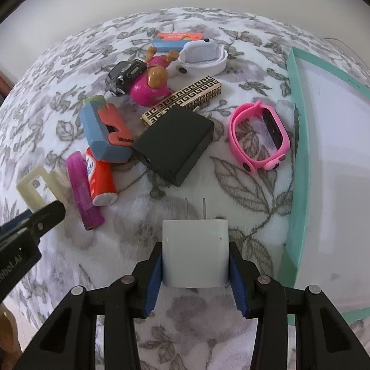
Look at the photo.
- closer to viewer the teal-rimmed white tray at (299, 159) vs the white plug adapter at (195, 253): the white plug adapter
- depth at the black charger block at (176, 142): 11.7 cm
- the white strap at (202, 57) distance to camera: 17.3 cm
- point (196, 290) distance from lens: 11.2 cm
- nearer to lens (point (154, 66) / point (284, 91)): point (154, 66)
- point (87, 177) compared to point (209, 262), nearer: point (209, 262)
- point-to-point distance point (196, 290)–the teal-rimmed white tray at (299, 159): 13.0 cm
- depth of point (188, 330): 10.2 cm
